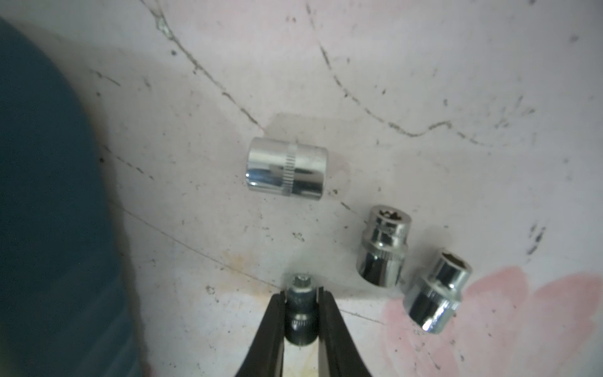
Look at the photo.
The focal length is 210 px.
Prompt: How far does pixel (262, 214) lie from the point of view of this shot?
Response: 0.091 m.

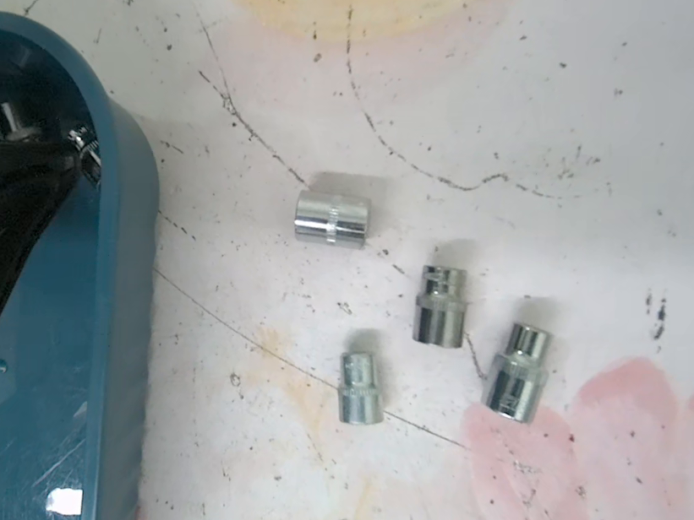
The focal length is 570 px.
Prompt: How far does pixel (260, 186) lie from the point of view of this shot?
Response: 0.222 m.

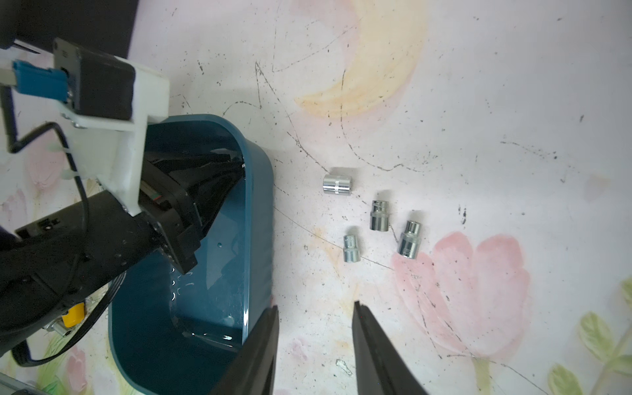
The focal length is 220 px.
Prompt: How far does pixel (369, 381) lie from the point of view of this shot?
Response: 0.070 m.

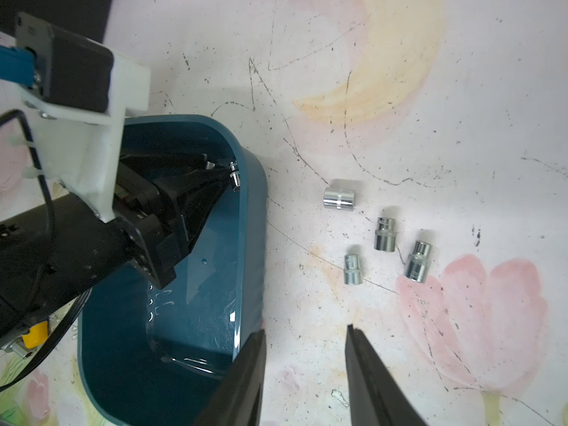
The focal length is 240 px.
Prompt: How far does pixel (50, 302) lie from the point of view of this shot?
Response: 0.150 m.

